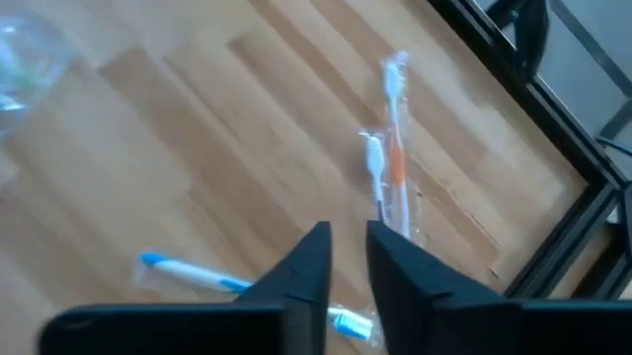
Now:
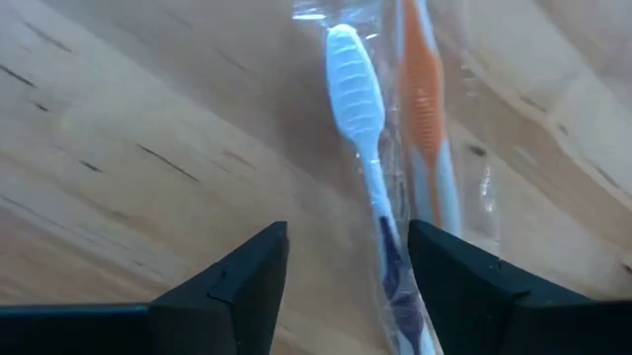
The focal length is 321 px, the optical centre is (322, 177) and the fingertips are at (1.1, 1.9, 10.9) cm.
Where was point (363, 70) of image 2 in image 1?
[379, 151]
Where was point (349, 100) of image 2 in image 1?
[372, 160]
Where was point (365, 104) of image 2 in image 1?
[378, 160]
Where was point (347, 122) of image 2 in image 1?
[370, 167]
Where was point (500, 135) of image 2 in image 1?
[428, 190]
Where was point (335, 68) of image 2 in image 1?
[370, 149]
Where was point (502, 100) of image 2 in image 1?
[430, 177]
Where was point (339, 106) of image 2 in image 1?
[369, 161]
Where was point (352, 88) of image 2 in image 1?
[374, 156]
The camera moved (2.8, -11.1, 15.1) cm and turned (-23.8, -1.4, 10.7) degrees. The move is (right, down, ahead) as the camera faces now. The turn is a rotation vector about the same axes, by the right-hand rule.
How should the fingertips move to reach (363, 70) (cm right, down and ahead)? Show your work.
In image 1: (379, 151)
Lens distortion: small
Without the rotation = (379, 151) rotated by (23.8, 1.4, -10.7) degrees = (375, -10)
Disparity in y = -10 - 70 = -80 px
Pixels from centre = -10 - 177 = -187 px
Depth = (focal length * move down - pixels from centre * move ahead) / disparity = (321 * (-11.1) - (-187) * 15.1) / (-80) = (-3563.1 - (-2823.7)) / (-80) = -739.4 / (-80) = 9.2 cm
Right of the camera = (x - centre x) * depth / focal length = (363 - 322) * 9.2 / 321 = 1.2 cm
Down from the camera = (y - centre y) * depth / focal length = (70 - 177) * 9.2 / 321 = -3.1 cm
Offset = (right, down, depth) - fingertips = (1.2, -3.1, 9.2) - (1.1, 1.9, 10.9) = (0.1, -5.0, -1.7) cm
Between the fingers? no
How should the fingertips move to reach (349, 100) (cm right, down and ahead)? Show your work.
In image 1: (372, 160)
Lens distortion: small
Without the rotation = (372, 160) rotated by (23.8, 1.4, -10.7) degrees = (369, 3)
Disparity in y = 3 - 100 = -97 px
Pixels from centre = 3 - 177 = -174 px
Depth = (focal length * move down - pixels from centre * move ahead) / disparity = (321 * (-11.1) - (-174) * 15.1) / (-97) = (-3563.1 - (-2627.4)) / (-97) = -935.7 / (-97) = 9.6 cm
Right of the camera = (x - centre x) * depth / focal length = (349 - 322) * 9.6 / 321 = 0.8 cm
Down from the camera = (y - centre y) * depth / focal length = (100 - 177) * 9.6 / 321 = -2.3 cm
Offset = (right, down, depth) - fingertips = (0.8, -2.3, 9.6) - (1.1, 1.9, 10.9) = (-0.3, -4.2, -1.3) cm
Between the fingers? no
